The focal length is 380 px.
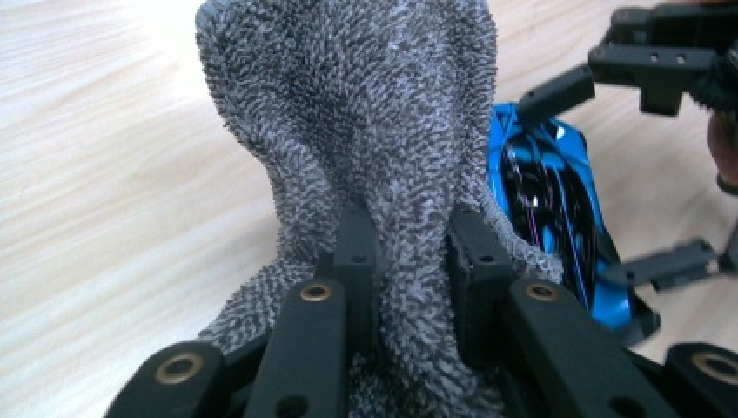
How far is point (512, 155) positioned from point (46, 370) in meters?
0.23

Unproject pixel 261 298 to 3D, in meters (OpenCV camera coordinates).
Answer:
(-0.024, 0.020, 0.083)

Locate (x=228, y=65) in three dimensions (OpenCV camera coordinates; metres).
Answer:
(-0.032, -0.033, 0.087)

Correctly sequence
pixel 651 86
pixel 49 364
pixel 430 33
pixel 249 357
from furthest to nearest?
pixel 651 86 → pixel 49 364 → pixel 430 33 → pixel 249 357

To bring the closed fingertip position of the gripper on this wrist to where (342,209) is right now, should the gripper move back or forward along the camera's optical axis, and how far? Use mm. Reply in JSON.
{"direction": "back", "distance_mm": 22}

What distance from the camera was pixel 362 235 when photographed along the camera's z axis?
0.08 meters

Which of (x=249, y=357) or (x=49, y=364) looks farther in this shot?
(x=49, y=364)

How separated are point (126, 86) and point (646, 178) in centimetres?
32.8

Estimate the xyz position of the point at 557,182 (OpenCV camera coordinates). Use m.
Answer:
(0.093, -0.014, 0.186)

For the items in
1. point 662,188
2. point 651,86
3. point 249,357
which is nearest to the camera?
point 249,357

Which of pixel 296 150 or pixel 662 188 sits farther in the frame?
pixel 662 188

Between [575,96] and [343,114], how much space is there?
0.16 meters

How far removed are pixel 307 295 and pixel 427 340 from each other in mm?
24

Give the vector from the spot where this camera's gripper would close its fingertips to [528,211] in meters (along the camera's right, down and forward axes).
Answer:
(0.066, -0.006, 0.065)

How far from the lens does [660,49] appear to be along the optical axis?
0.17 meters

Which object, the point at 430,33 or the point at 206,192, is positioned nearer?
the point at 430,33

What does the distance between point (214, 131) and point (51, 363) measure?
129 mm

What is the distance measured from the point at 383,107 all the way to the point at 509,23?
0.928 feet

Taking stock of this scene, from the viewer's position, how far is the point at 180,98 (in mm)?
221

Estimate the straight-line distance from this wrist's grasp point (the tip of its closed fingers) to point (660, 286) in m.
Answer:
0.12

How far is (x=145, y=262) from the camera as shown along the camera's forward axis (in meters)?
0.17

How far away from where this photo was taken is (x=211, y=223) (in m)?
0.19

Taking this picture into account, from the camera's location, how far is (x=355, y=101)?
0.275 ft

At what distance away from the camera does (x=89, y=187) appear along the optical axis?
0.19m

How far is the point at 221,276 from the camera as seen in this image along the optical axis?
0.17 metres

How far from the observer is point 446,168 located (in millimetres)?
82

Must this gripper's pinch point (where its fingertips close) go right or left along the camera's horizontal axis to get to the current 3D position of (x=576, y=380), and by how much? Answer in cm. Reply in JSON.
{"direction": "right", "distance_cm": 1.6}
